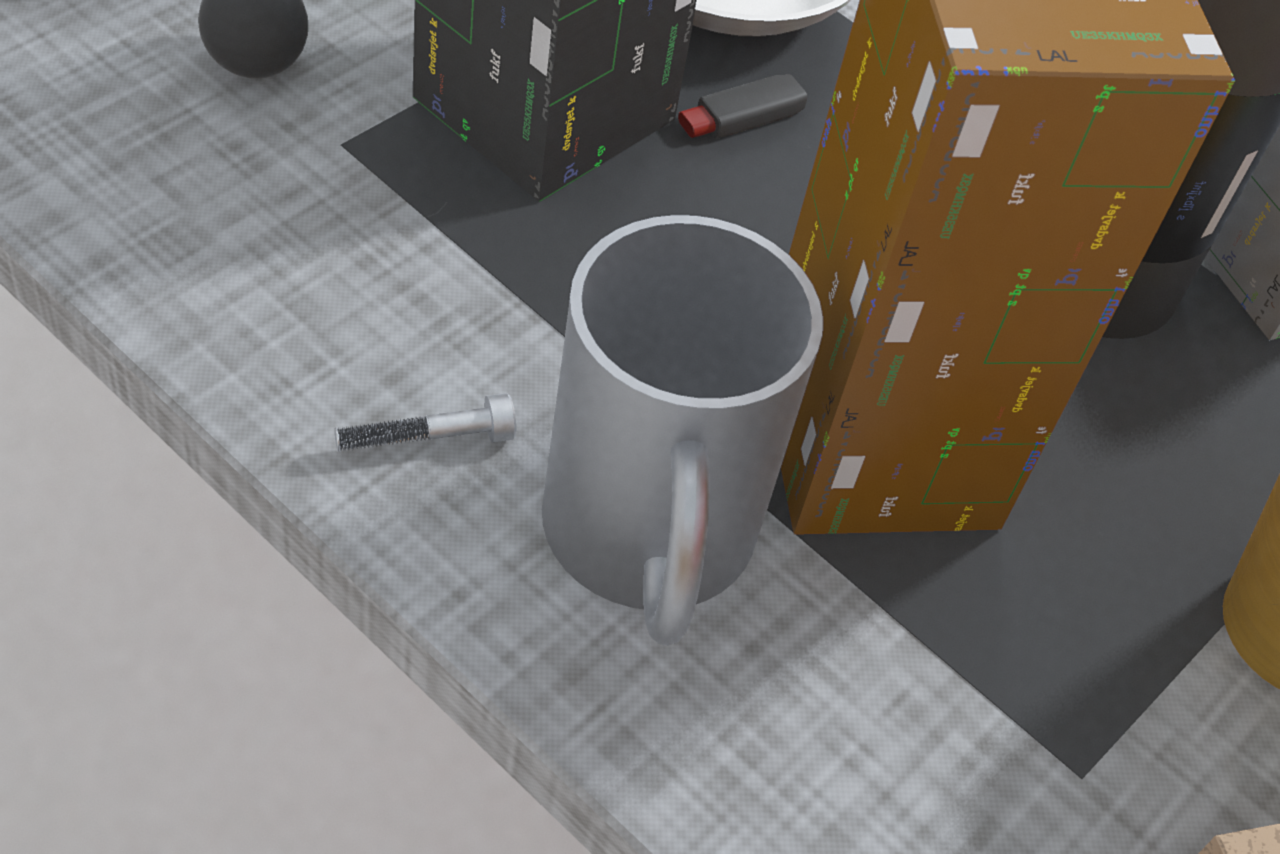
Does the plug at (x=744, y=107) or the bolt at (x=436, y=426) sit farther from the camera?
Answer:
plug
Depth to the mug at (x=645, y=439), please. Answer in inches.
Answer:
17.8
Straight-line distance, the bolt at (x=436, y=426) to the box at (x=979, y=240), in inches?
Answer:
7.4
